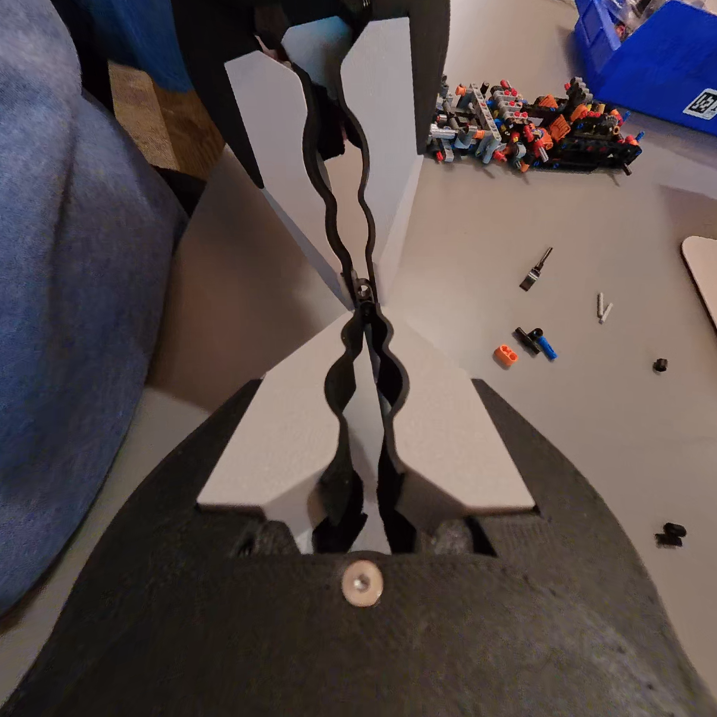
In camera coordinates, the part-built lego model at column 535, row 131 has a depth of 0.32 m.
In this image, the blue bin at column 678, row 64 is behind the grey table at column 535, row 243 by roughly 0.07 m.
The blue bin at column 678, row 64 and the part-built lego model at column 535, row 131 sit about 0.23 m from each other.
